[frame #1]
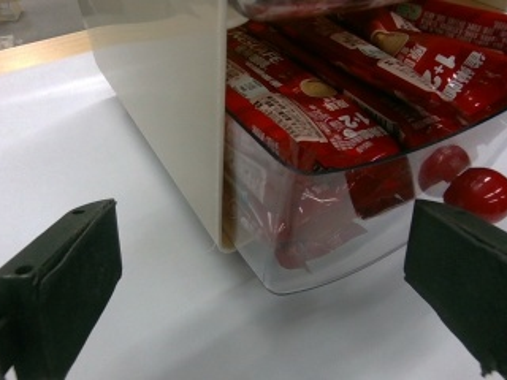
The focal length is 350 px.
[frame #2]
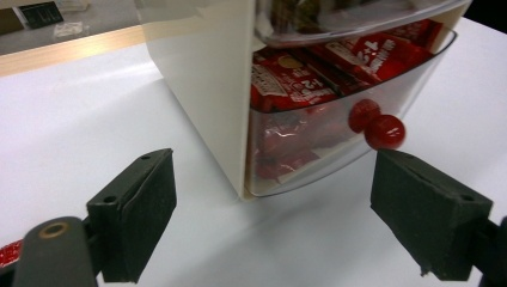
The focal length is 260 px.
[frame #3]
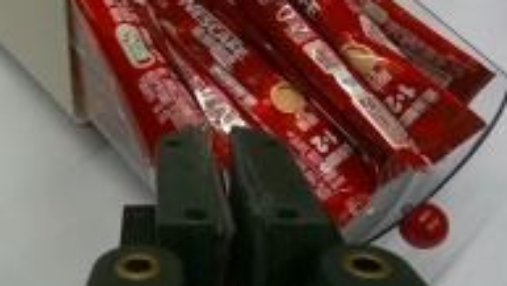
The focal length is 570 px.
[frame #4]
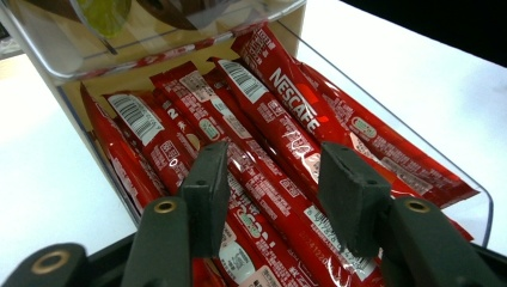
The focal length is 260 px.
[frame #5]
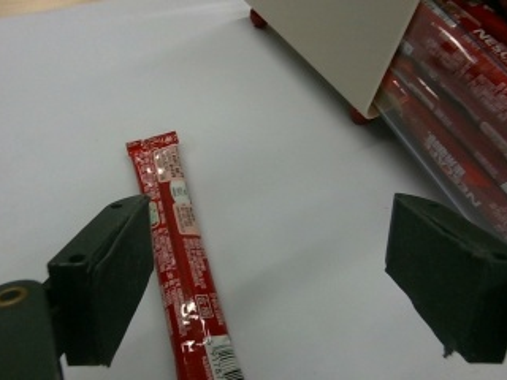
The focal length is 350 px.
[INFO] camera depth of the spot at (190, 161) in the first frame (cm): 11.8
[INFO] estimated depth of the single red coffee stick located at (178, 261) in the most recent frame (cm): 13.8
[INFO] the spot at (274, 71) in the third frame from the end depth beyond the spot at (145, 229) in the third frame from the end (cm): 15.1
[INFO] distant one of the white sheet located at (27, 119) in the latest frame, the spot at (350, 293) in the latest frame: white sheet located at (27, 119) in the latest frame
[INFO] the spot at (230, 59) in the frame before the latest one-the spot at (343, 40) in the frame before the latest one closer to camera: spot at (230, 59) in the frame before the latest one
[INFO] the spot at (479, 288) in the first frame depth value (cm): 7.3
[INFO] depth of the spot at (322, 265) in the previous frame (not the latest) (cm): 9.8
